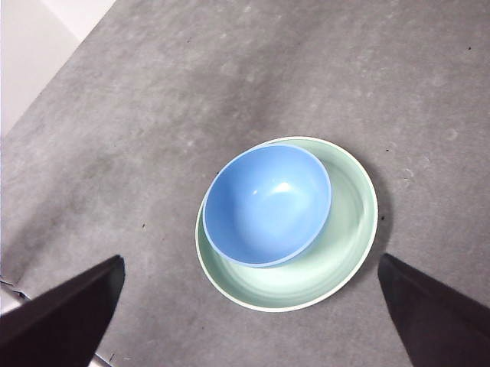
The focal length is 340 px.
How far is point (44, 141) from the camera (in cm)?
66.6
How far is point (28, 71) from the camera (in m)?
1.36
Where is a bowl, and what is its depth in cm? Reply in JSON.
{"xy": [267, 203], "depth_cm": 40.6}
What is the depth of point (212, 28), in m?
0.64
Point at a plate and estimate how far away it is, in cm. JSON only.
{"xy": [352, 222], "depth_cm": 35.8}
